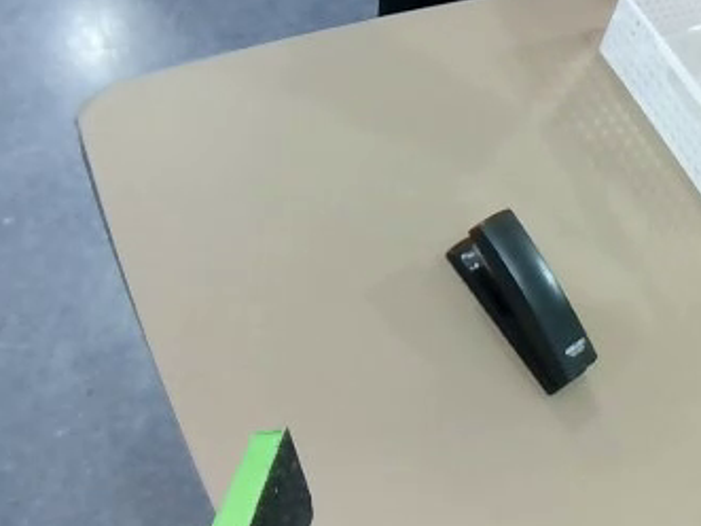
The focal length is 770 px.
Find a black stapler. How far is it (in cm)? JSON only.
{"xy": [496, 259], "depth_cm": 47.0}
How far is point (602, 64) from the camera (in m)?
0.653
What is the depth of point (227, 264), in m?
0.478
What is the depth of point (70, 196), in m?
1.413
